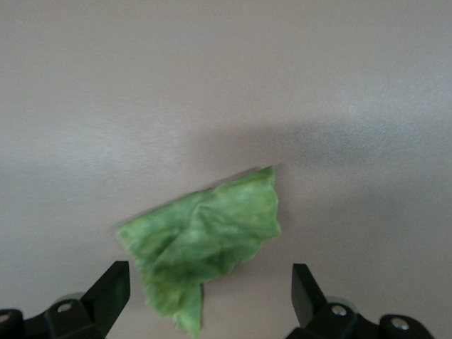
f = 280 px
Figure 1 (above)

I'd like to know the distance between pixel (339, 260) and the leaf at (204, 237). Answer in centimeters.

9.7cm

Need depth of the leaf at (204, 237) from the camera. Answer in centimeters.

18.4cm.

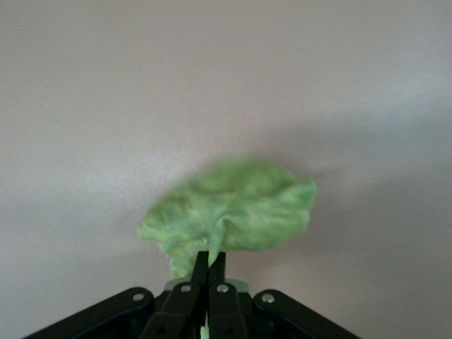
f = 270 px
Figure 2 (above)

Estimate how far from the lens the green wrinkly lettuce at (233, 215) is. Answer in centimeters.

The depth is 16.2cm.

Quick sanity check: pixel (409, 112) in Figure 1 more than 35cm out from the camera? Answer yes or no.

no

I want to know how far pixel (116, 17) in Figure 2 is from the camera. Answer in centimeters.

Roughly 20.9cm.

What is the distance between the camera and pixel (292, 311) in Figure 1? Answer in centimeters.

19.6cm, roughly.

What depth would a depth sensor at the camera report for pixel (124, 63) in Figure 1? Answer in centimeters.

I'd say 18.1cm.

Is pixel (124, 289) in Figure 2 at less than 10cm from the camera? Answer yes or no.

no

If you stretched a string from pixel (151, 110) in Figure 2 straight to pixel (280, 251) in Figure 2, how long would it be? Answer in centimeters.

Best guess: 14.8cm.

